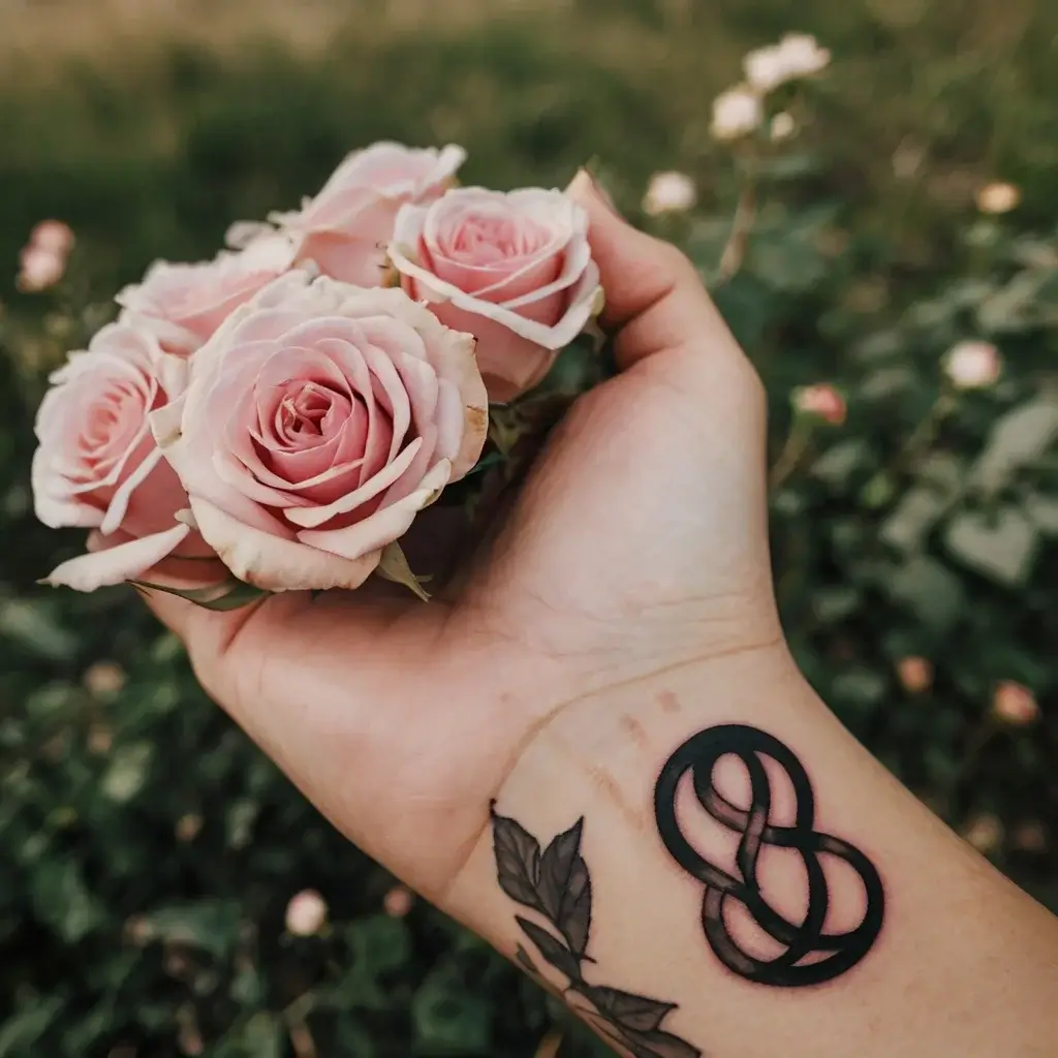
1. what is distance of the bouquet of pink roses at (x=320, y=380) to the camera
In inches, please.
10.5
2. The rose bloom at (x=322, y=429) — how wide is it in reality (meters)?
0.057
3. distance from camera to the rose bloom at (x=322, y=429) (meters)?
0.261
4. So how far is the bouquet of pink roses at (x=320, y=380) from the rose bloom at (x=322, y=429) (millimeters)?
11
